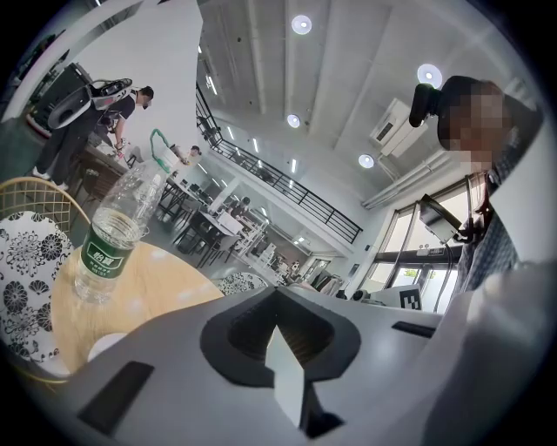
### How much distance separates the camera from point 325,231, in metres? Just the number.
4.371

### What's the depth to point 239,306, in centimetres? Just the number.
7.4

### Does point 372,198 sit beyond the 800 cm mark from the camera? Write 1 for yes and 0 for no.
0

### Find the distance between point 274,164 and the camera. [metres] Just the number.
5.479

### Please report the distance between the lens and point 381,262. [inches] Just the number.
128.0

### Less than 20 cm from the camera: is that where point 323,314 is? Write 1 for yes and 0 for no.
1

